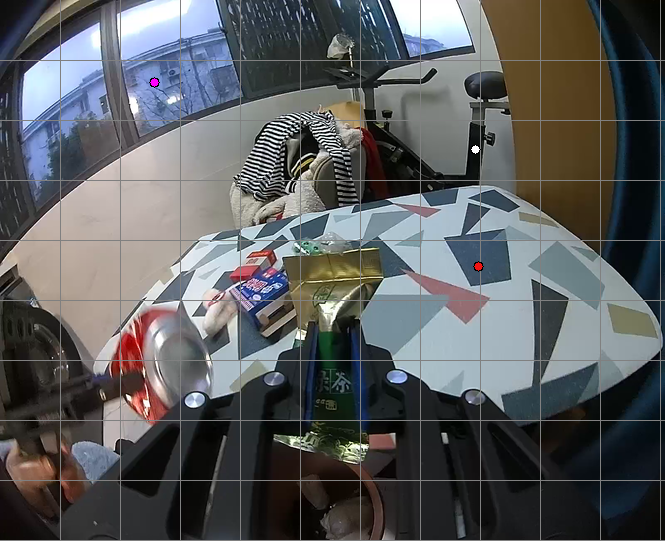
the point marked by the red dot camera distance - 32.3 centimeters
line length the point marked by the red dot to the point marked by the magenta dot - 168.2 centimeters
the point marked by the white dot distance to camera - 82.0 centimeters
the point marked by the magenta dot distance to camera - 88.0 centimeters
